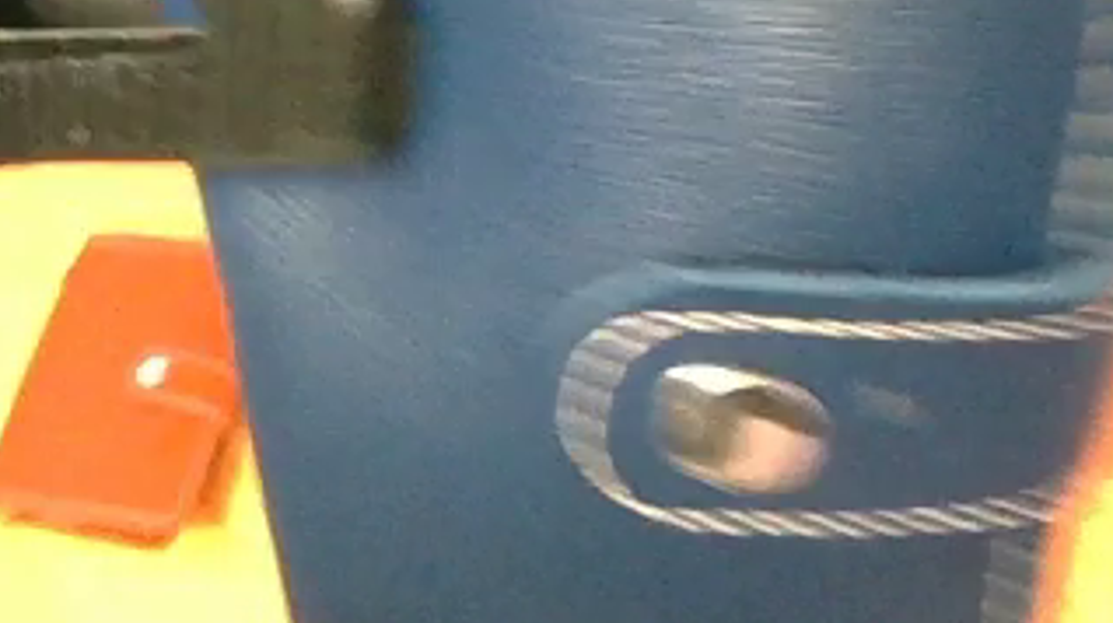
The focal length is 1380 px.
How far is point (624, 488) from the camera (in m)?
0.097
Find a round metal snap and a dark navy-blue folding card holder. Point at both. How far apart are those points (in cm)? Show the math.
Round metal snap: pixel (733, 428), depth ≈ 9.1 cm
Dark navy-blue folding card holder: pixel (663, 103), depth ≈ 8.7 cm
Difference across the image ≈ 2.1 cm
Depth difference = 9.1 - 8.7 = 0.4 cm
Distance = √(difference across the image² + depth difference²) = √(2.1² + 0.4²) = 2.1 cm
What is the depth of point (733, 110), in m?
0.085
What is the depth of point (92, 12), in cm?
13.6
